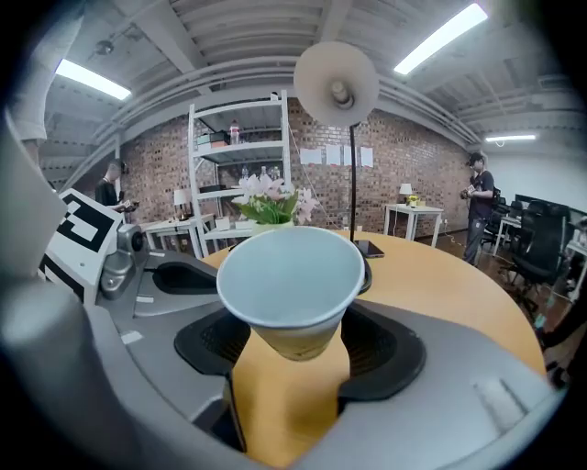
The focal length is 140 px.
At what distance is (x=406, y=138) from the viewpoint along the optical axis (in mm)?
1723

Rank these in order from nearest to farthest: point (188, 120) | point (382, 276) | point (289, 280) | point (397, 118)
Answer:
point (289, 280) < point (382, 276) < point (188, 120) < point (397, 118)

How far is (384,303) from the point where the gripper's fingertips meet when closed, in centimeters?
24.5

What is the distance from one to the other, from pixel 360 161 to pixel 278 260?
220.5 centimetres

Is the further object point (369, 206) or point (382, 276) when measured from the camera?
point (369, 206)

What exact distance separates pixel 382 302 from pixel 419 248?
40.8 centimetres

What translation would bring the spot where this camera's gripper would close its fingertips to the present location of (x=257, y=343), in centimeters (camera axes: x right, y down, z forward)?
(-5.4, 12.3, 7.0)

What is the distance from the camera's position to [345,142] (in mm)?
1698

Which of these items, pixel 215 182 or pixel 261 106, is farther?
pixel 215 182

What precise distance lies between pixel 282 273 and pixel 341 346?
17.2 centimetres

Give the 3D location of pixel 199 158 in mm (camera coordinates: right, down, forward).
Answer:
(-1322, -999, 1528)

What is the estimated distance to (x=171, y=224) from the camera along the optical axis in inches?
50.37

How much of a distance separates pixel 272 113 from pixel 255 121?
0.278 meters

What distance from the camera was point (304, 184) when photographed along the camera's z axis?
1824 mm

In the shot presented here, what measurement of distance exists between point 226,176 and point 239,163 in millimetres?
253

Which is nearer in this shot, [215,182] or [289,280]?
[289,280]

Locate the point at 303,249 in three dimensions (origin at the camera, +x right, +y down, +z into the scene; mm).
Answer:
(5, 13, 96)

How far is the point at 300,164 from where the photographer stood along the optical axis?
5.740ft

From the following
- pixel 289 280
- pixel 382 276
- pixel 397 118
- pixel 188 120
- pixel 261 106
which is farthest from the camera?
pixel 397 118

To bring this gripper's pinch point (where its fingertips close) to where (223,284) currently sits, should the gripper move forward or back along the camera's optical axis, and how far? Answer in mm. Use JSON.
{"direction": "back", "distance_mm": 46}

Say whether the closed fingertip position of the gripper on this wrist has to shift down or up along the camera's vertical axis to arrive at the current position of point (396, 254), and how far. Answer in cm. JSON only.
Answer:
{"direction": "down", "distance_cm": 3.0}

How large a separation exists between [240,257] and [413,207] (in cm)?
242.2

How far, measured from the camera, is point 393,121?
5.369ft

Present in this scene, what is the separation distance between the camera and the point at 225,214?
1795 millimetres

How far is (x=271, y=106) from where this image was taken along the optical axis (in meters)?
1.017

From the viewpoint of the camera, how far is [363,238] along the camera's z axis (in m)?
0.612

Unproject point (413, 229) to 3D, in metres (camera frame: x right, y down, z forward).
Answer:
(2.193, -0.046, 2.138)
